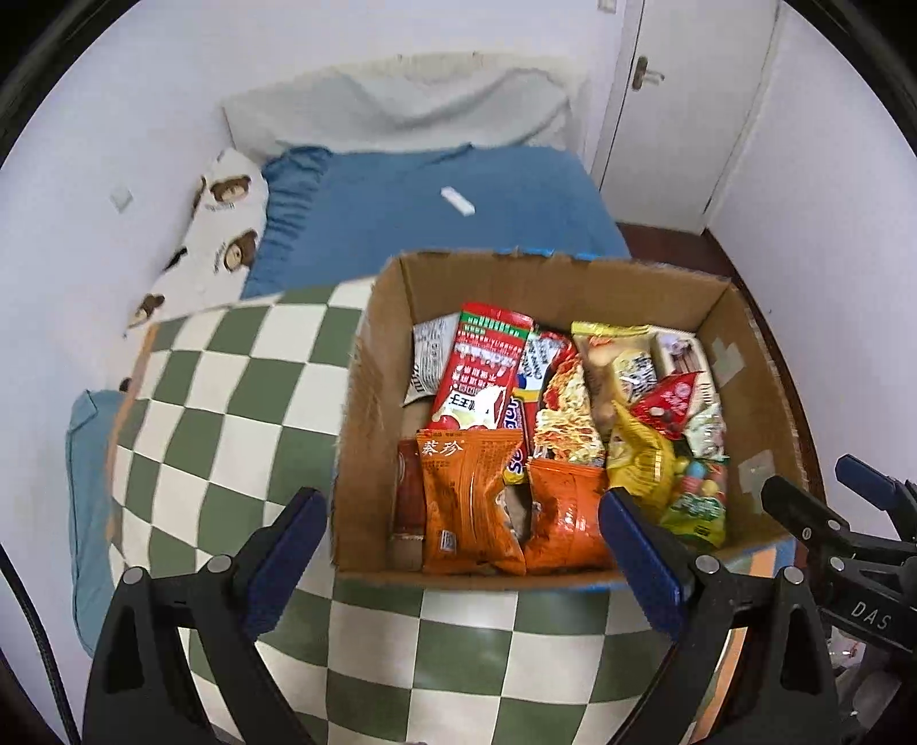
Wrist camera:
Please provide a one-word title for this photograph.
Snacks
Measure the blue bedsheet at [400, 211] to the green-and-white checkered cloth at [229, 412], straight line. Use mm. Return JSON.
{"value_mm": 909}
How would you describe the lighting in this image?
The scene is brightly and fairly evenly lit.
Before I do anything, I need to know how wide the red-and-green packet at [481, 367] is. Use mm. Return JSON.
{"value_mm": 57}
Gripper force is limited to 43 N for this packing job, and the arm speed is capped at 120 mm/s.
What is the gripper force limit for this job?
43 N
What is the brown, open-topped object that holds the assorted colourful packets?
A cardboard box
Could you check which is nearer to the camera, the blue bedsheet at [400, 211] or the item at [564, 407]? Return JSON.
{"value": "item at [564, 407]"}
